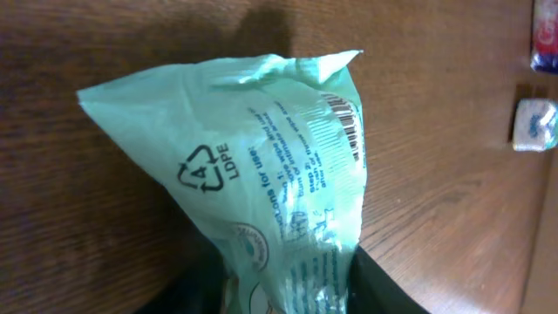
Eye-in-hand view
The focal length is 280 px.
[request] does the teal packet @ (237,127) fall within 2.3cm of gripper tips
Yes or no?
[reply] No.
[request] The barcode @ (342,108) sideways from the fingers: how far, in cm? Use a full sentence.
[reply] To line the gripper up with the barcode @ (342,108), it needs to move 1.8cm to the right.
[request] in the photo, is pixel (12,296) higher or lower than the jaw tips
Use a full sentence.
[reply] Pixel (12,296) is lower in the photo.
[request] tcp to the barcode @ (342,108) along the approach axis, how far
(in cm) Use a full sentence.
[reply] The forward distance from the fingertips along the gripper's axis to the barcode @ (342,108) is 0.5cm.
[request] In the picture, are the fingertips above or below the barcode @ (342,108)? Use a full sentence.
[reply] The fingertips appear below the barcode @ (342,108) in the picture.
